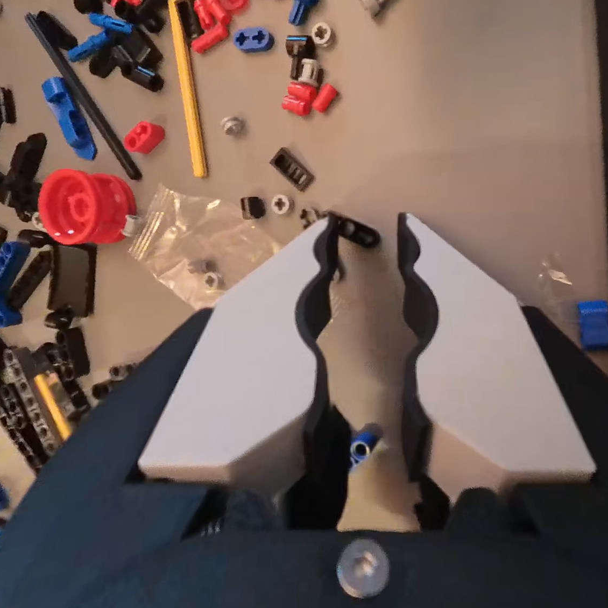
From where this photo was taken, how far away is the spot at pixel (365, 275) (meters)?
It's 0.158 meters away.
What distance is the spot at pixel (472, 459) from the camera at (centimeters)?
Close to 6.4 centimeters.
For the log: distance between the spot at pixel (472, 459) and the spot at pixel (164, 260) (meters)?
It comes to 0.159 meters.
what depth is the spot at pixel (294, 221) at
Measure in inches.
I'd say 6.6 inches.
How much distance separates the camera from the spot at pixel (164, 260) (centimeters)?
I'd say 19.3 centimeters.
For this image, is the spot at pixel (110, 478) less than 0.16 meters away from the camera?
Yes
